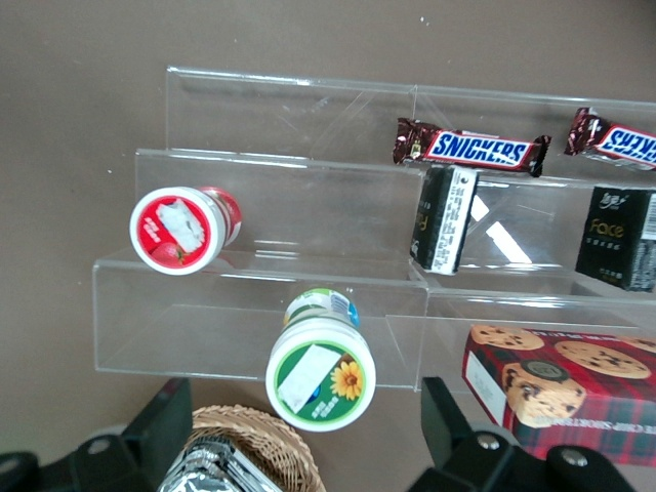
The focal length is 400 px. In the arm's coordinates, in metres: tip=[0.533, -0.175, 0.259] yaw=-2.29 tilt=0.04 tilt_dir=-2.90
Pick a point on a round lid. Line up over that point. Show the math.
Round lid: at (319, 371)
Spot straight below the gripper: (310, 345)
Offset right in the picture ≈ 0.003 m
Offset up in the picture ≈ -0.013 m
Picture right, in the arm's axes = (cos(yaw), sin(yaw)) = (cos(-2.29), sin(-2.29)) = (-0.659, -0.752)
Picture up, in the arm's axes = (-sin(yaw), cos(yaw)) = (0.752, -0.659)
Move = offset right × picture right + offset up × picture up = 0.003 × (-0.659, -0.752) + (-0.013) × (0.752, -0.659) = (-0.012, 0.006) m
Target = tip + move = (0.533, -0.175) + (-0.012, 0.006) = (0.521, -0.169) m
Length of the move = √((-0.012)² + 0.006²) = 0.013 m
Lined up to begin with (within 0.02 m)? 0.013 < 0.02, so yes
